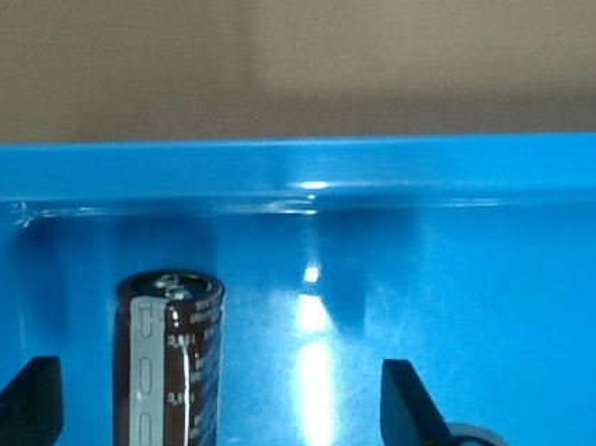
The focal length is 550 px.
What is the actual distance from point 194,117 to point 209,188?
0.04m

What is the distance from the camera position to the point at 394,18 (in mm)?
156

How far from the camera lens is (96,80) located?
15.0 cm

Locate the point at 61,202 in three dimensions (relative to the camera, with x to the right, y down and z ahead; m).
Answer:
(-0.057, -0.005, 0.127)

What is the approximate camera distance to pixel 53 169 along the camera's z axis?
12.2 cm

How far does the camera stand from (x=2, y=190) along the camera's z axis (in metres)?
0.12

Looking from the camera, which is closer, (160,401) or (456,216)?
(160,401)

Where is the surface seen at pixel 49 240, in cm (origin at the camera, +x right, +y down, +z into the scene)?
(-7.4, 0.5, 15.7)

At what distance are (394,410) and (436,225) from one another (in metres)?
0.06

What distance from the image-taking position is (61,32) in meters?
0.14

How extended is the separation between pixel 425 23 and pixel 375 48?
0.02 meters

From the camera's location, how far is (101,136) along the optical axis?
154 millimetres

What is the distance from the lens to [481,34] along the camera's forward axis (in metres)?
0.16

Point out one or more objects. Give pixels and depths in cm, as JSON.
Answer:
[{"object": "dark brown capacitor", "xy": [170, 392], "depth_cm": 14.5}]

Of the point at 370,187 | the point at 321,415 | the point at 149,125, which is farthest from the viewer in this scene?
the point at 321,415

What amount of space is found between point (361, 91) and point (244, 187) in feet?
0.17

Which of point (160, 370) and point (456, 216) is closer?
point (160, 370)

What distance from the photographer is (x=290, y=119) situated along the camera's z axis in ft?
0.52
